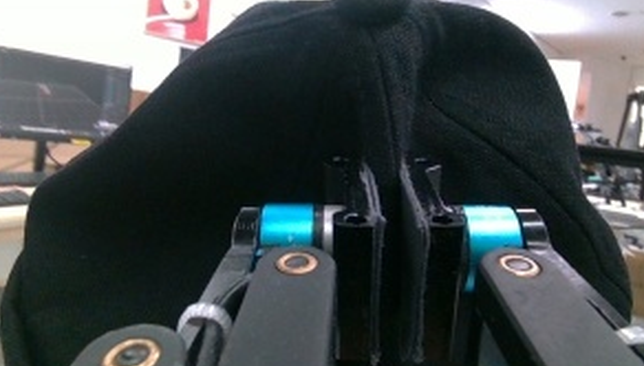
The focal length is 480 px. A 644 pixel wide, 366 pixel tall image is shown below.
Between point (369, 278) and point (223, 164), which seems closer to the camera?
point (369, 278)

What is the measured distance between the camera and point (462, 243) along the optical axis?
8.2cm

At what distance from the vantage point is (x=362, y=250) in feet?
0.275

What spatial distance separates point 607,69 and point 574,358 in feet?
20.331

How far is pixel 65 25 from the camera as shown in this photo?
2.324 metres

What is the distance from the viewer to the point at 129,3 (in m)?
2.514

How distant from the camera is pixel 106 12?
8.018ft

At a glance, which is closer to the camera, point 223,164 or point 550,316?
point 550,316

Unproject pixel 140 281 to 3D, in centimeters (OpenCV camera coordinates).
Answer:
(-4.9, 2.7, 13.1)

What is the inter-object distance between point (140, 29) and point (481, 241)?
2809mm

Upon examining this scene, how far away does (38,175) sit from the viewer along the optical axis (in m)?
1.777

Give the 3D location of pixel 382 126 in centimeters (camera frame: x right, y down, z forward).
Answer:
(1.3, -1.2, 10.3)

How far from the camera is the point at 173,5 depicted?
8.791 ft

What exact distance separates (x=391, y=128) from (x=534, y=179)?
3.8 centimetres

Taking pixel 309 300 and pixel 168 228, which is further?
pixel 168 228

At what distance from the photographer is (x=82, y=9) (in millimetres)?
2371

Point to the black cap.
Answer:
(327, 135)

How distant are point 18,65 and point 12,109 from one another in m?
0.156
